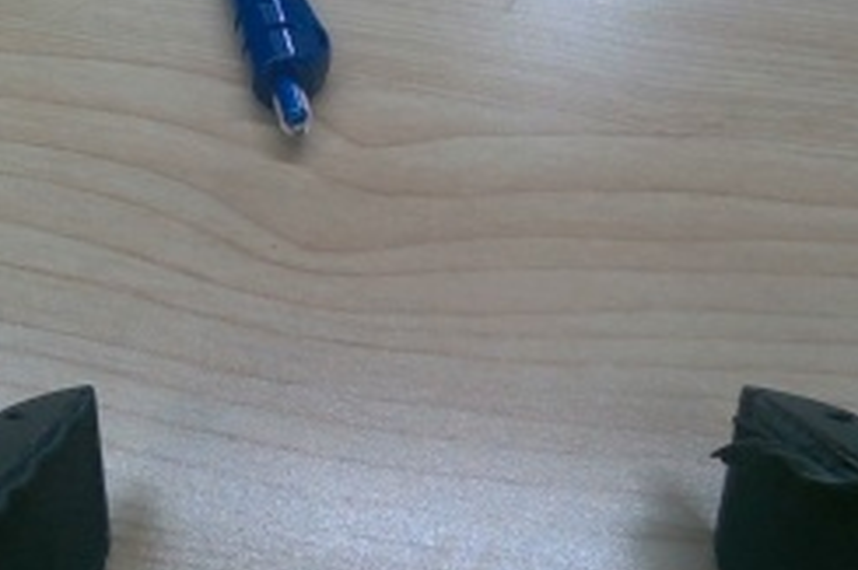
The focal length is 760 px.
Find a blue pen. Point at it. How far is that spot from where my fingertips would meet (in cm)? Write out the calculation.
Where the fingertips would meet: pixel (405, 428), depth ~ 11.2 cm
Blue pen: pixel (288, 43), depth ~ 13.7 cm
Forward = object depth - fingertip depth = 13.7 - 11.2 = 2.5 cm
Right of the fingertips ~ -1.9 cm
Down from the fingertips ~ -6.8 cm
Total distance = sqrt(forward**2 + right**2 + down**2) = sqrt(2.5**2 + (-1.9)**2 + (-6.8)**2) = 7.5 cm
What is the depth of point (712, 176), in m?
0.134
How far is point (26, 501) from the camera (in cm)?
6.9
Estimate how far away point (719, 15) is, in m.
0.154
